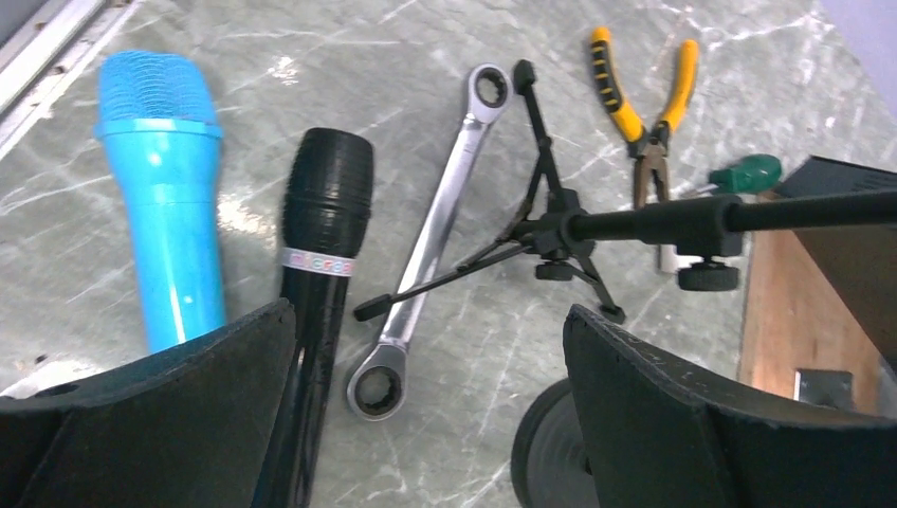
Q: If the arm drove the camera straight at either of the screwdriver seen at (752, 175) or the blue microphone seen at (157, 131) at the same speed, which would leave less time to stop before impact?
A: The blue microphone
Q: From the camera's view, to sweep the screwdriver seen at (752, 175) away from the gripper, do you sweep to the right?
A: Yes
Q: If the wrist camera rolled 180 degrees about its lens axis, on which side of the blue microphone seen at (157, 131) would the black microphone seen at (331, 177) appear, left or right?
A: Left
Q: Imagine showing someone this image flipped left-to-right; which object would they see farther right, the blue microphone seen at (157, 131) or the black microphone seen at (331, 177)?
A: The blue microphone
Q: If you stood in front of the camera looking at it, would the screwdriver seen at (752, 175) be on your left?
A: Yes
